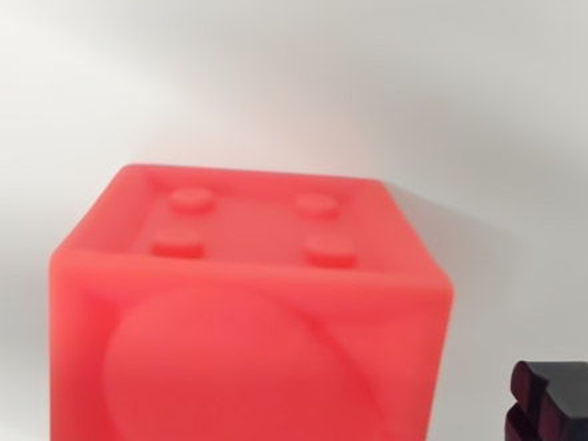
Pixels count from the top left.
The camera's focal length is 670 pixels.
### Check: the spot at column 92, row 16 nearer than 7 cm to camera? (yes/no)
No.

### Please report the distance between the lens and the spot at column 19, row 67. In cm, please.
About 13.0 cm.

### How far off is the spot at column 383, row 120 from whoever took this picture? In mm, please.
About 136 mm.

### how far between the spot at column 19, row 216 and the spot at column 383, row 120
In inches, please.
About 3.1 in.

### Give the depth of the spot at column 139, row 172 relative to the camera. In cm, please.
About 13.1 cm.

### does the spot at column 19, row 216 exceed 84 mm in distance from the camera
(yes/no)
Yes.

